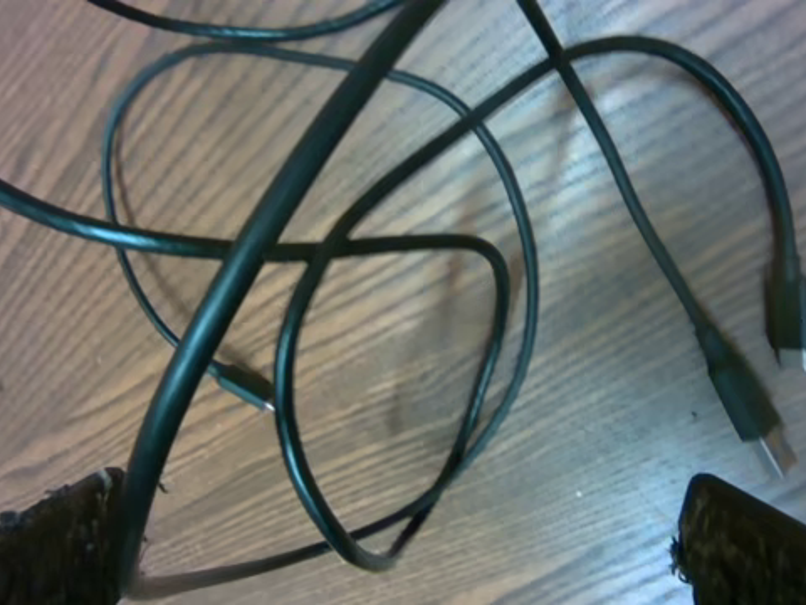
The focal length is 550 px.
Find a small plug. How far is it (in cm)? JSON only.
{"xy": [790, 294], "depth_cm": 16.6}
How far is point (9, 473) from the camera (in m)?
0.322
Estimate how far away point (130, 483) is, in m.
0.086
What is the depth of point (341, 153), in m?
0.211
